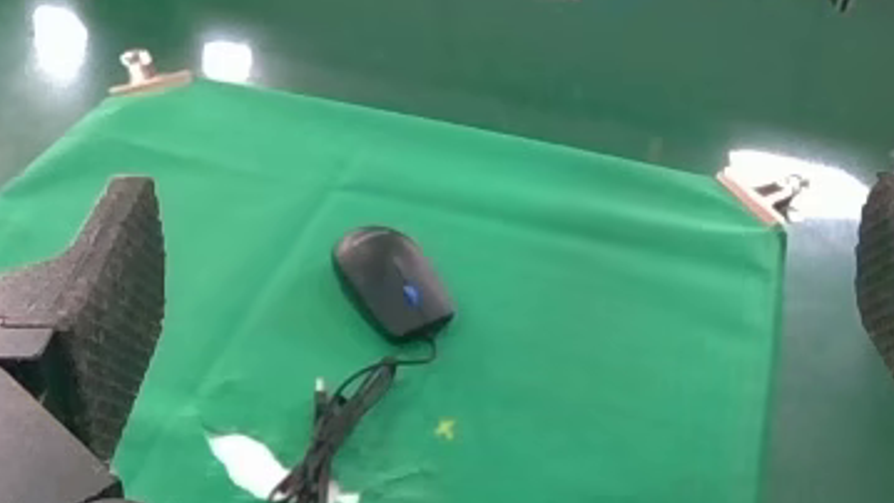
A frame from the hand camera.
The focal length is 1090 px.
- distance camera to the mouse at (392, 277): 0.748 m
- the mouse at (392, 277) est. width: 0.062 m
